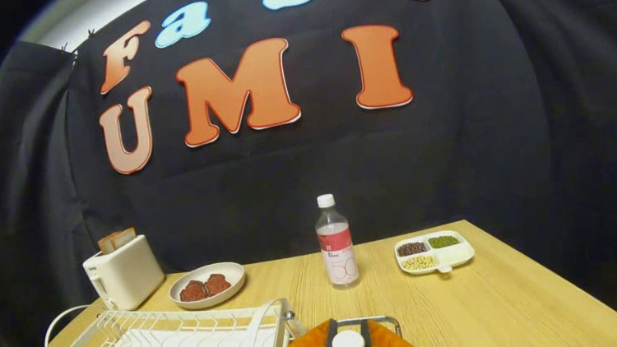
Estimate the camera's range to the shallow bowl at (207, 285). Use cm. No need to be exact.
53 centimeters
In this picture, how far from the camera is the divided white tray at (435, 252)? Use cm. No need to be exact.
45 centimeters
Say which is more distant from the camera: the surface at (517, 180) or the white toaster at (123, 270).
the surface at (517, 180)
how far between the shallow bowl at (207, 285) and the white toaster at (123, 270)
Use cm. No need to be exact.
22 centimeters
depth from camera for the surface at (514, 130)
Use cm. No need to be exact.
60 centimeters
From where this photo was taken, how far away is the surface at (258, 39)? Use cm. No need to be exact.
68 centimeters
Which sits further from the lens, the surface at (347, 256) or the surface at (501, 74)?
the surface at (501, 74)
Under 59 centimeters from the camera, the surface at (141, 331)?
yes
